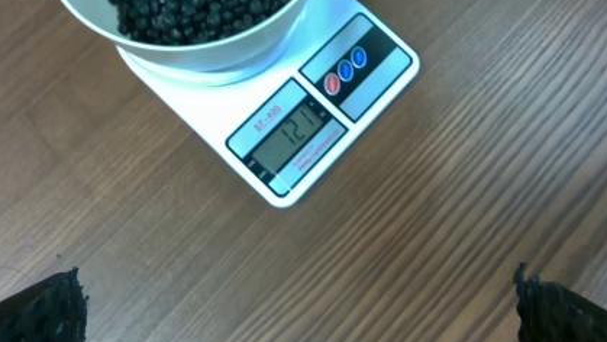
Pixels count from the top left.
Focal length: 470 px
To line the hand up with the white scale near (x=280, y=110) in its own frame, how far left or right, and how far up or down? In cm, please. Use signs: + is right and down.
(-2.3, 5.6)

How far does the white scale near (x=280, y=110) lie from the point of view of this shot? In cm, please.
32.6

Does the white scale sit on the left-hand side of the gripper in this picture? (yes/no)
yes

